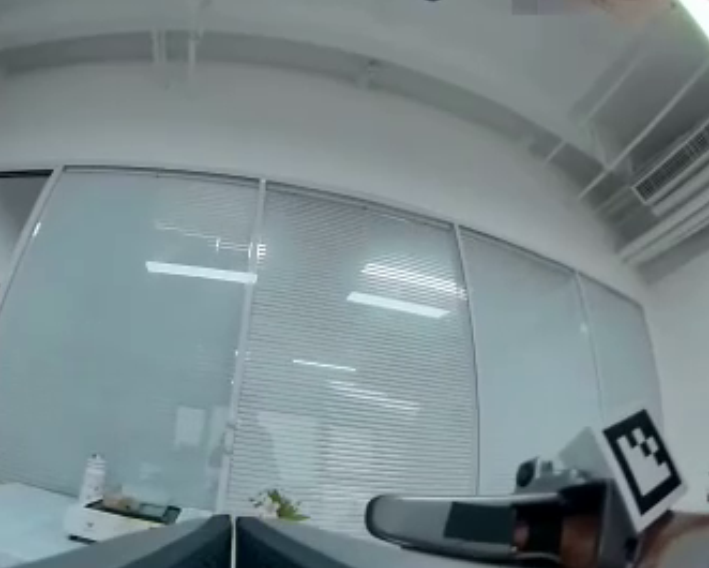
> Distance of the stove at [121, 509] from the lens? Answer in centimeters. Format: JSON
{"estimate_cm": 47.3}
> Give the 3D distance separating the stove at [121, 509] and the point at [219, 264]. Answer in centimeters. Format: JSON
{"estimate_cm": 106.0}
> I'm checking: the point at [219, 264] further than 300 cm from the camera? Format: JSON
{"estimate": false}
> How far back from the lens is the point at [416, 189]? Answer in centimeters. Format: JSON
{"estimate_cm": 203.1}
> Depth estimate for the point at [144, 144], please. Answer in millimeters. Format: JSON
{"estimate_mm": 1521}
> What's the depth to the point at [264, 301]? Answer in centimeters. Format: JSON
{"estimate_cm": 133.6}
